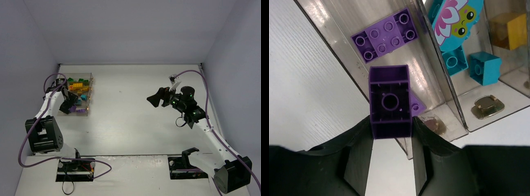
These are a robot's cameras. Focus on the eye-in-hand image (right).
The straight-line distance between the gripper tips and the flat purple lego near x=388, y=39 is 0.080 m.
